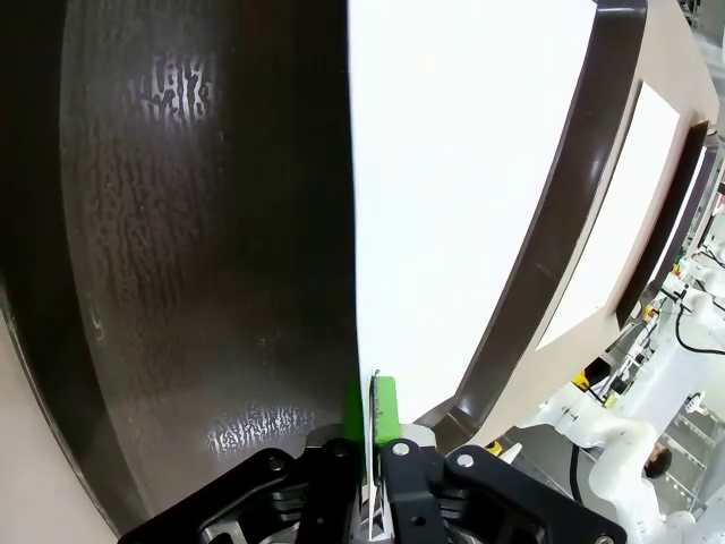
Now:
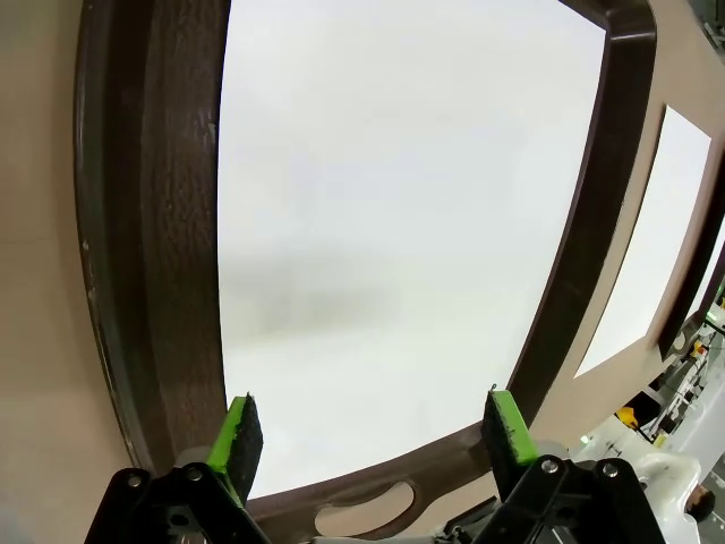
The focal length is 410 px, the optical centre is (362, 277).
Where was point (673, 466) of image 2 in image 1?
[629, 431]
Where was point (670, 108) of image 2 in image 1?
[646, 84]
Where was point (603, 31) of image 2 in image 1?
[595, 5]
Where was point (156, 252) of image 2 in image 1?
[87, 257]
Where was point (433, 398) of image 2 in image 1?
[397, 385]
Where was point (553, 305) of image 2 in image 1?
[521, 284]
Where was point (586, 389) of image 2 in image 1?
[547, 359]
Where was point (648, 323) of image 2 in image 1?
[608, 294]
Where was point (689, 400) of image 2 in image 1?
[640, 363]
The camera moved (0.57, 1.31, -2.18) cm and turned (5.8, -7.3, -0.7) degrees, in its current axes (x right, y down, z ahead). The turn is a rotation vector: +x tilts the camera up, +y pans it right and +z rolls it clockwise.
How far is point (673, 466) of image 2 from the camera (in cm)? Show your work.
In image 1: (629, 431)
Lens distortion: too large to triangulate
Depth by eye: about 69.1 cm
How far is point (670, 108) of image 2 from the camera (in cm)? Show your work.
In image 1: (646, 84)
Lens distortion: too large to triangulate
Depth by eye: about 27.5 cm
